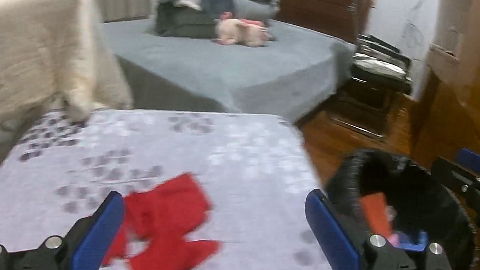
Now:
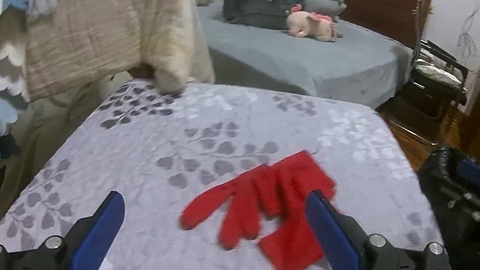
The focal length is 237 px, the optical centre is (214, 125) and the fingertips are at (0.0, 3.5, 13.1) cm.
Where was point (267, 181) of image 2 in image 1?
[139, 206]
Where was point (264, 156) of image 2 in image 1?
[147, 180]
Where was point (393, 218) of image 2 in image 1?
[280, 237]
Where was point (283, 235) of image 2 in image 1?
[148, 256]
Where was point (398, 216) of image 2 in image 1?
[287, 234]
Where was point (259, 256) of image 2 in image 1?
out of view
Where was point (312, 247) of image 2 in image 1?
[173, 267]
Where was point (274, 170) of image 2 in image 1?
[149, 194]
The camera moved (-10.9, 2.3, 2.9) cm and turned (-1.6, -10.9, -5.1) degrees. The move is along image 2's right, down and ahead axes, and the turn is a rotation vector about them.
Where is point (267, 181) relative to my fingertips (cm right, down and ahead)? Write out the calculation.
In image 1: (139, 206)
Lens distortion: too large to triangulate
Depth by eye ≈ 25.5 cm
Right of the camera ≈ 6.0 cm
Down from the camera ≈ 6.3 cm
From the fingertips = (right, down, depth) − fingertips = (6.0, 6.3, 25.5) − (0.0, 3.5, 13.1) = (6.0, 2.8, 12.4) cm
Between the fingers? no
